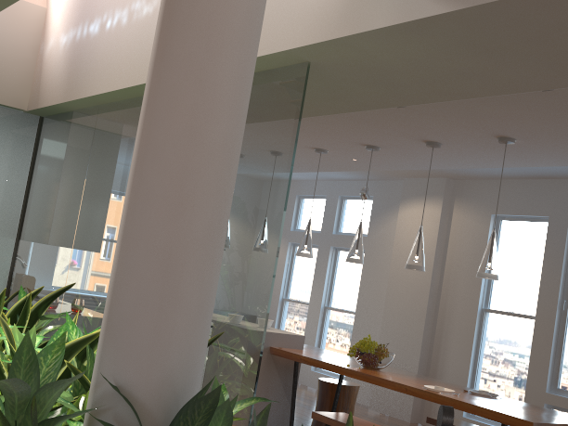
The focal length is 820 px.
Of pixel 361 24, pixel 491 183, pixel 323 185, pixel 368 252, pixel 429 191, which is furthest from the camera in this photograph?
pixel 323 185

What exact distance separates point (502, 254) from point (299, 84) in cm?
548

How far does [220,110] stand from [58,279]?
3483 millimetres

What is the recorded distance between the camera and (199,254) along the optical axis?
2.45m

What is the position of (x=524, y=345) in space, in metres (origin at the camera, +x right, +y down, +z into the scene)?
(2.38, 1.31, 8.05)

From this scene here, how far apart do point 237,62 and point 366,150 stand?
4.73m

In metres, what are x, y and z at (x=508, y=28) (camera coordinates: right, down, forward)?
(0.76, -0.63, 2.76)

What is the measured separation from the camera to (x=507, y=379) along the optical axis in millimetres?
8156

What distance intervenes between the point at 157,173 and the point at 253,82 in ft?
5.31

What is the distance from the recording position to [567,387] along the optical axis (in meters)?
7.58

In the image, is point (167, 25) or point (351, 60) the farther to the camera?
point (351, 60)

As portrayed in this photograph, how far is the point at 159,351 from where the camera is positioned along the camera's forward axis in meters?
2.39

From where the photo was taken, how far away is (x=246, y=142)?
12.8 feet

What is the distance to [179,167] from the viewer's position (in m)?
2.43

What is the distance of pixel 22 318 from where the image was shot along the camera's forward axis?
4.60 meters

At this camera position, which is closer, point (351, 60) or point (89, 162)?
point (351, 60)

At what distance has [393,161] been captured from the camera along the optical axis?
7.49 m

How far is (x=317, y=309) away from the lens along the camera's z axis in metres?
10.8

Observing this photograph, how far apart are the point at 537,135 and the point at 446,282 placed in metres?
3.76

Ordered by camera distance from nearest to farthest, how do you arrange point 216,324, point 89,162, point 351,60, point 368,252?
1. point 351,60
2. point 216,324
3. point 89,162
4. point 368,252

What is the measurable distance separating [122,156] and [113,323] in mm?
2787

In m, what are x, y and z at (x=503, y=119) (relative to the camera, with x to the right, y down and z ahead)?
(1.39, -0.59, 5.15)

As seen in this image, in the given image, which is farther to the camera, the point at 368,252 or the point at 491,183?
the point at 368,252
